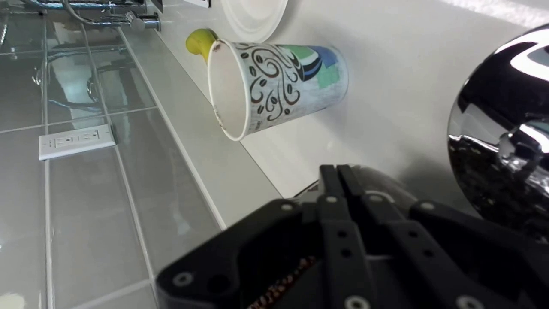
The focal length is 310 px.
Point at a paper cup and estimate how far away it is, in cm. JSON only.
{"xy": [275, 83], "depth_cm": 25.0}
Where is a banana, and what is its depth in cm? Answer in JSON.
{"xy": [199, 42], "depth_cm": 56.0}
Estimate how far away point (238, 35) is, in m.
0.446
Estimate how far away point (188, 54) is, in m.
0.750
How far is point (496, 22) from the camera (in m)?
0.184
